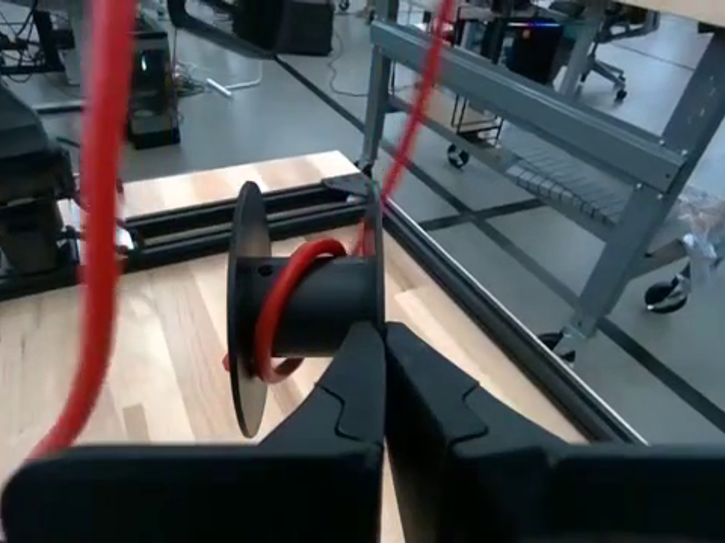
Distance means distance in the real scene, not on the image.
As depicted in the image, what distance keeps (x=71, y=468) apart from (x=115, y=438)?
1.194 feet

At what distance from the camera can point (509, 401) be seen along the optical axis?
1.333 feet

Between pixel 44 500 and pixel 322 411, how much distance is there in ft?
0.122

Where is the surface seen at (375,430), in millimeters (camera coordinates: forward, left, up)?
(62, -2, -20)

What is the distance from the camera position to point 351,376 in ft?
0.254

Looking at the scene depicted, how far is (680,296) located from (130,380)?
182.2 cm

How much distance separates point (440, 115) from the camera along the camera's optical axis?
5.901 ft

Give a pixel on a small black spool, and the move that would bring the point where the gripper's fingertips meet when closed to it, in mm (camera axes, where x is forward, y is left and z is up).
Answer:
(310, 314), offset (20, 18, 6)

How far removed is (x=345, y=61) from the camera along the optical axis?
3770 millimetres

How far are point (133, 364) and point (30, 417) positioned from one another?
0.080 metres

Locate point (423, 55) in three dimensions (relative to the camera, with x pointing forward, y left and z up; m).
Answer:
(1.632, -0.202, 0.723)

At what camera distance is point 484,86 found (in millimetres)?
1435

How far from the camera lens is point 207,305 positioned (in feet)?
1.499

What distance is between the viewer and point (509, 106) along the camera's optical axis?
4.504 feet

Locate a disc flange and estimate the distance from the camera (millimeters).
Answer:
[246,308], 129 millimeters

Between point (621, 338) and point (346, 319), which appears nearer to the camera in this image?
point (346, 319)

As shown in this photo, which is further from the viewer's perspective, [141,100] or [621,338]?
[141,100]

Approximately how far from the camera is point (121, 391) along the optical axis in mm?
374

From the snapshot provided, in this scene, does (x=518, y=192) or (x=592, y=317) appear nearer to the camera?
(x=592, y=317)
